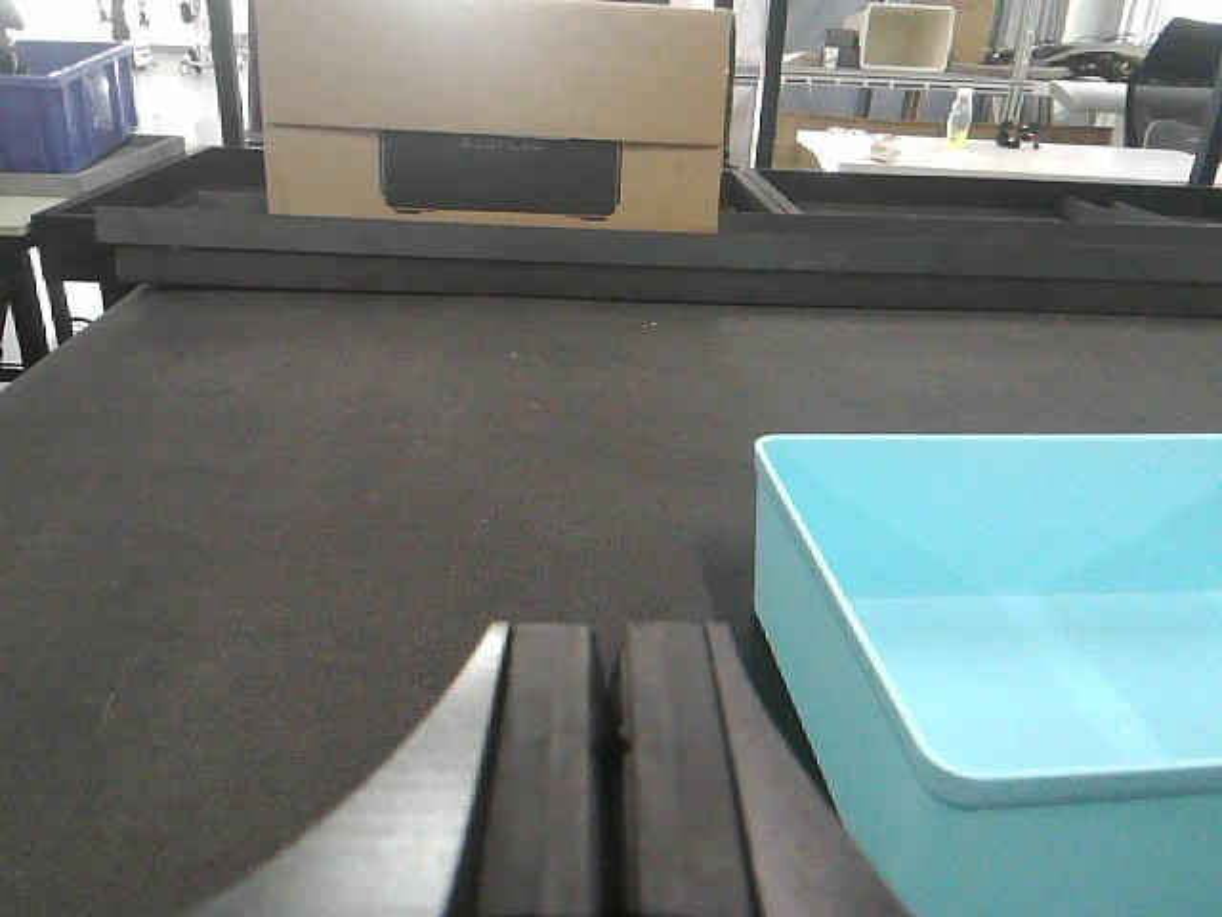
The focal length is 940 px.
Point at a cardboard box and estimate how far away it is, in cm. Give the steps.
Position in the image: (524, 113)
Edge pixels: (264, 101), (724, 119)
Size in pixels = sqrt((724 - 264)**2 + (119 - 101)**2) = 460 px
True size ~ 45.5 cm
Depth = focal length * true size / size in pixels = 940 * 45.5 / 460 = 93.0 cm
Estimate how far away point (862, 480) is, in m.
0.508
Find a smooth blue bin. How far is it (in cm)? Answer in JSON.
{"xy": [990, 610], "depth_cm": 53.1}
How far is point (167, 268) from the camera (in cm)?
95.6
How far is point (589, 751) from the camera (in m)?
0.090
